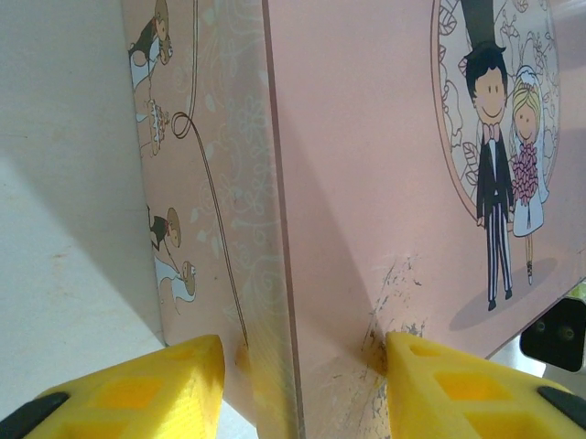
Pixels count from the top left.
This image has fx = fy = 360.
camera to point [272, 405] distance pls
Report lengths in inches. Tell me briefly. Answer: The camera sees point [272, 405] at a depth of 3.2 inches.
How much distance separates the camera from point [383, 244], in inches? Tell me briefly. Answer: The picture puts point [383, 244] at a depth of 3.6 inches.
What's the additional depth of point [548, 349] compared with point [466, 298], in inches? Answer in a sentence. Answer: Relative to the camera, point [548, 349] is deeper than point [466, 298] by 4.1 inches.
